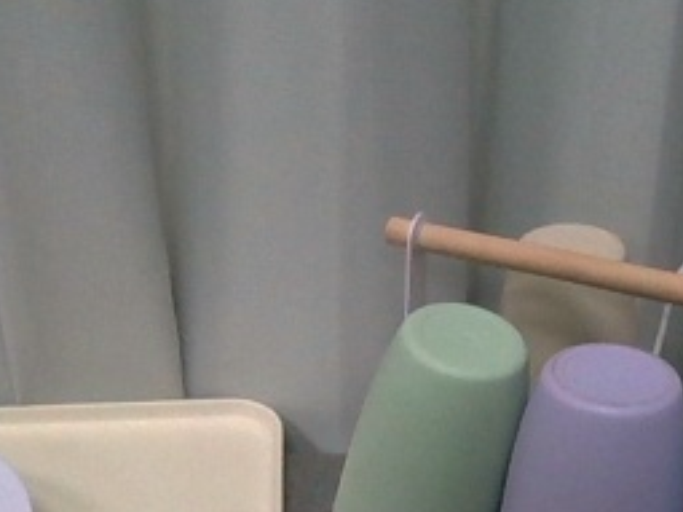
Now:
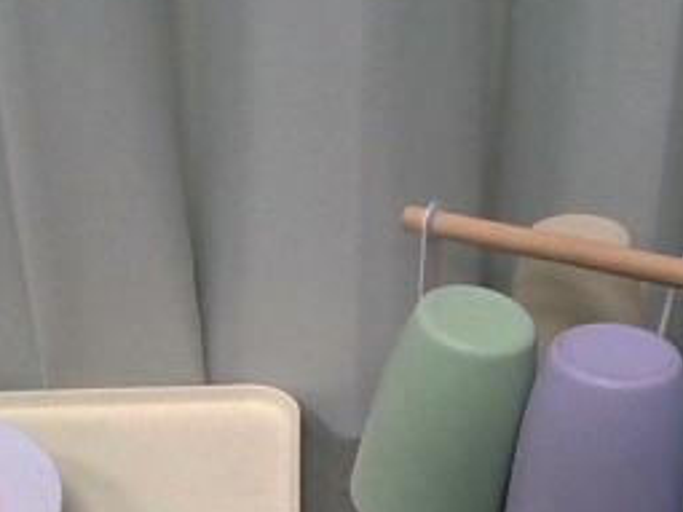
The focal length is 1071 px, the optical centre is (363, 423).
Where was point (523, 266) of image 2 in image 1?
[513, 279]
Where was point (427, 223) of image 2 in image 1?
[412, 235]
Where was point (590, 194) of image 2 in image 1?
[583, 199]
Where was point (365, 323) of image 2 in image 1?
[349, 335]
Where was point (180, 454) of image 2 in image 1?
[158, 473]
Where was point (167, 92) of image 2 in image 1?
[139, 97]
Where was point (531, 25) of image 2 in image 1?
[519, 25]
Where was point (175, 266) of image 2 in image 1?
[151, 278]
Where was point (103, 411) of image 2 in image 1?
[78, 427]
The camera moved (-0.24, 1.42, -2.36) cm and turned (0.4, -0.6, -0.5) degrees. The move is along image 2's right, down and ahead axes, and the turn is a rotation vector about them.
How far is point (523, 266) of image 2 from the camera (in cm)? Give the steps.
In image 1: (513, 279)
Lens distortion: small
Without the rotation = (513, 279) rotated by (-0.4, 0.6, 0.5) degrees = (526, 288)
Shift in y = 288 - 266 = 22 px
Pixels from centre = 288 - 423 = -135 px
Depth = (focal length · move down - pixels from centre · move ahead) / shift = (1071 · 1.42 - (-135) · (-2.36)) / 22 = (1520.82 - 318.6) / 22 = 1202.22 / 22 = 54.6 cm
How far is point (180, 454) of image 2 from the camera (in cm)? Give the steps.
In image 1: (158, 473)
Lens distortion: small
Without the rotation = (158, 473) rotated by (-0.4, 0.6, 0.5) degrees = (169, 479)
Shift in y = 479 - 454 = 25 px
Pixels from centre = 479 - 423 = 56 px
Depth = (focal length · move down - pixels from centre · move ahead) / shift = (1071 · 1.42 - 56 · (-2.36)) / 25 = (1520.82 - (-132.16)) / 25 = 1652.98 / 25 = 66.1 cm
